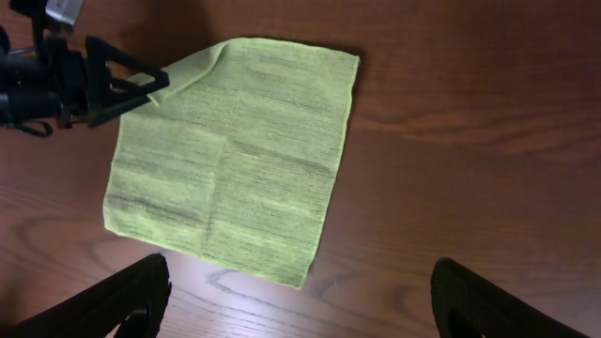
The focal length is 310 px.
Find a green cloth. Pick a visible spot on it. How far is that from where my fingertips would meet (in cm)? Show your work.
Where the fingertips would meet: at (297, 279), depth ≈ 9.5 cm
Green cloth: at (228, 153), depth ≈ 40.3 cm
Forward = object depth - fingertip depth = 40.3 - 9.5 = 30.8 cm
Right of the fingertips ≈ -9.1 cm
Down from the fingertips ≈ -5.3 cm
Total distance = sqrt(forward^2 + right^2 + down^2) = sqrt(30.8^2 + (-9.1)^2 + (-5.3)^2) = 32.6 cm
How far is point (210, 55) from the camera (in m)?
0.403
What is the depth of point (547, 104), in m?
0.355
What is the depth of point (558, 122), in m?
0.354
